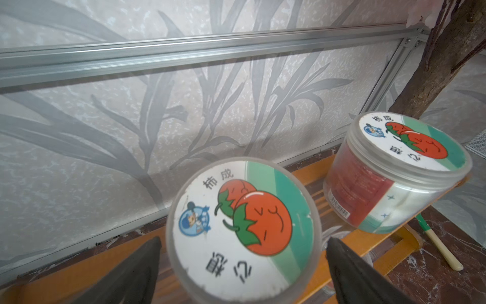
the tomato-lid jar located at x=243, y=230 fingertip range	1.6 cm
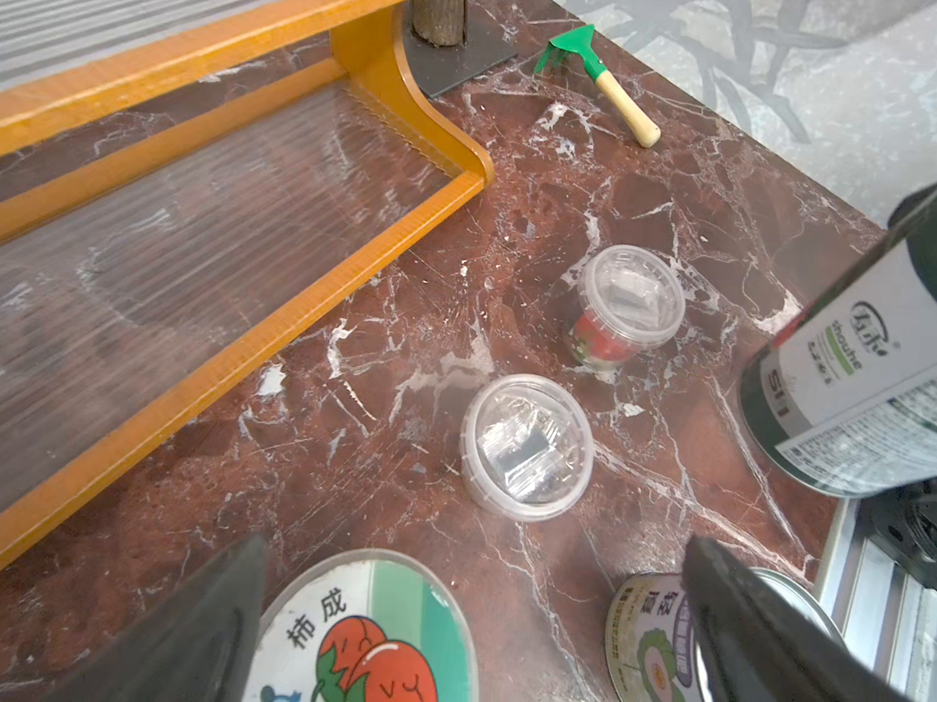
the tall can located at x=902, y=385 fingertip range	14.5 cm
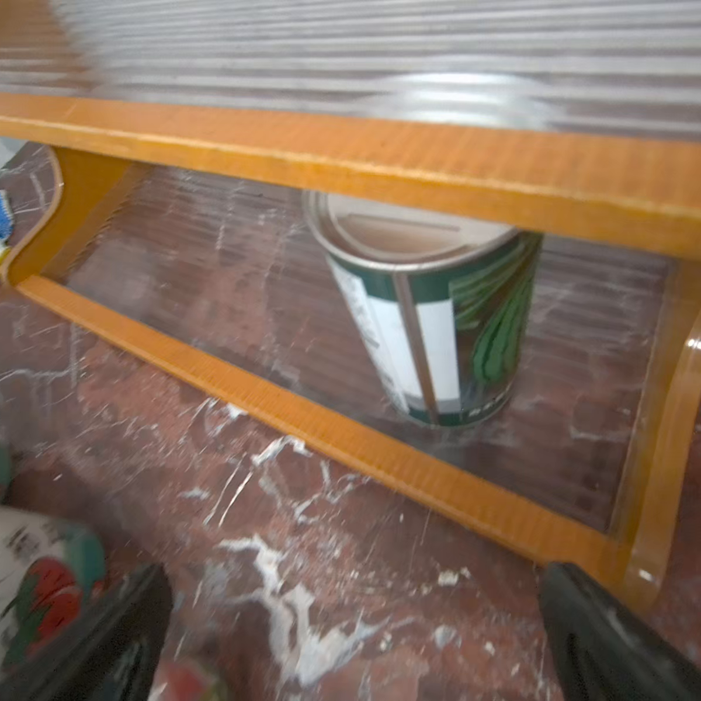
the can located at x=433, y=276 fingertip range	7.4 cm
